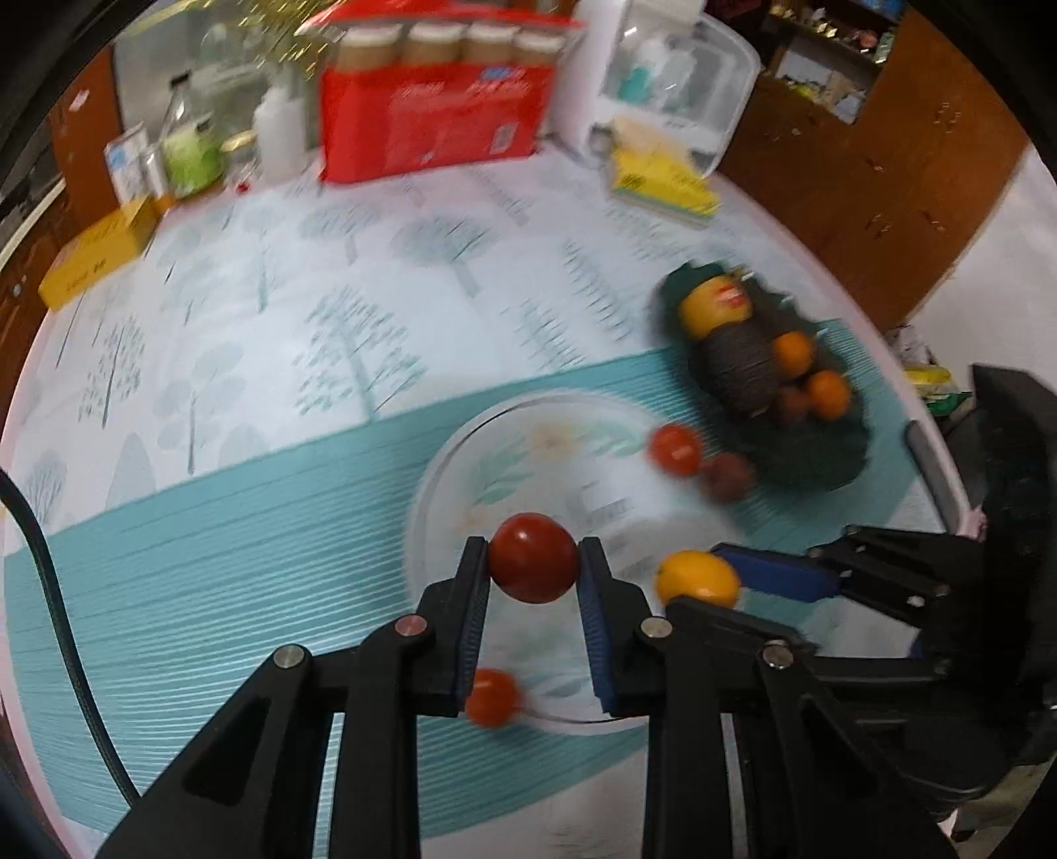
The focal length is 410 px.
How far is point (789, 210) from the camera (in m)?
1.395
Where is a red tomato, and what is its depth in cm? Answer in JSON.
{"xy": [493, 702], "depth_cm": 15.0}
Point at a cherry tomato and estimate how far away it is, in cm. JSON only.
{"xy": [534, 559], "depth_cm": 11.1}
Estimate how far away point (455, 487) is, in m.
0.219
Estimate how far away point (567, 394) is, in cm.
26.3
